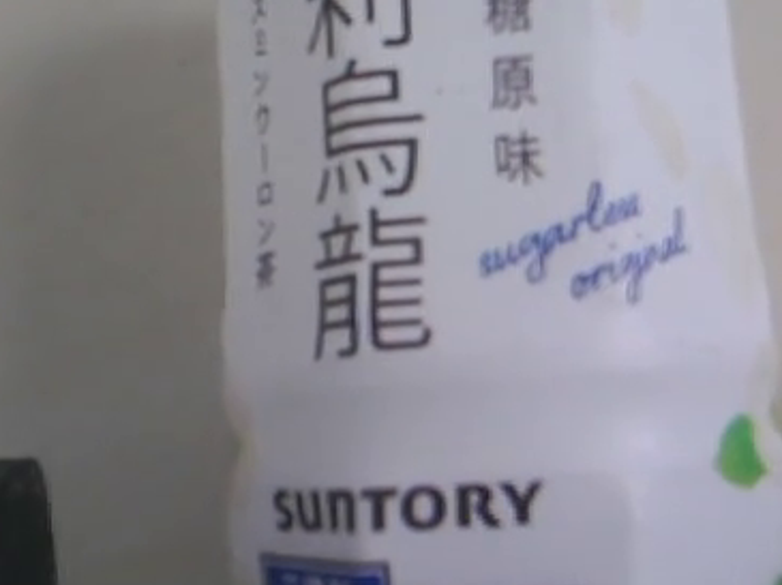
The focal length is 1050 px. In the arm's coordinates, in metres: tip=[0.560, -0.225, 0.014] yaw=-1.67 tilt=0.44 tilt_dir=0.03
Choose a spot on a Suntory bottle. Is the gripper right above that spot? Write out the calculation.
Suntory bottle: at (491, 331)
Going straight down, the gripper lands at: (457, 541)
Error right in the picture ≈ 0.005 m
Error up in the picture ≈ 0.024 m
Picture right, in the arm's axes = (cos(yaw), sin(yaw)) = (cos(-1.67), sin(-1.67)) = (-0.099, -0.995)
Picture up, in the arm's axes = (-sin(yaw), cos(yaw)) = (0.995, -0.099)
Move = error right · picture right + error up · picture up = 0.005 · (-0.099, -0.995) + 0.024 · (0.995, -0.099) = (0.023, -0.007) m
Goal = tip + move = (0.560, -0.225) + (0.023, -0.007) = (0.583, -0.232) m
Length of the move = √(0.023² + (-0.007)²) = 0.024 m
Lined up (within 0.02 m)? 0.024 ≥ 0.02, so no
